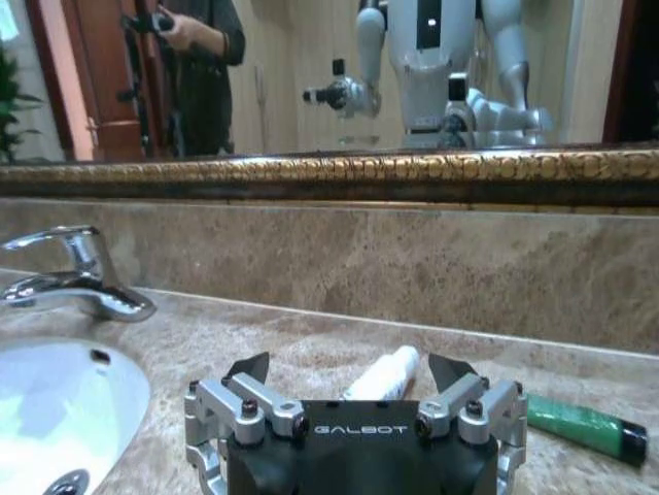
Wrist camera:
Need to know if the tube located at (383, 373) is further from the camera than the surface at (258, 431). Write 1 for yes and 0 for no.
1

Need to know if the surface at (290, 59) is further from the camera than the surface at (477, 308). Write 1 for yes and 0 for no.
1

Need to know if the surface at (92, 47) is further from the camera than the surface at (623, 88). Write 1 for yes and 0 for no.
1

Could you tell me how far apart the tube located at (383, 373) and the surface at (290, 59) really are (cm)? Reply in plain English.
The real-world distance between the tube located at (383, 373) and the surface at (290, 59) is approximately 287.6 cm.

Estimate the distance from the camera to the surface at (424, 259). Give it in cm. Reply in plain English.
Measured from the camera, the surface at (424, 259) is 43.7 cm away.

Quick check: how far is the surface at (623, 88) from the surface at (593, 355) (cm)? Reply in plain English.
The 3D distance between the surface at (623, 88) and the surface at (593, 355) comes to 122.8 cm.

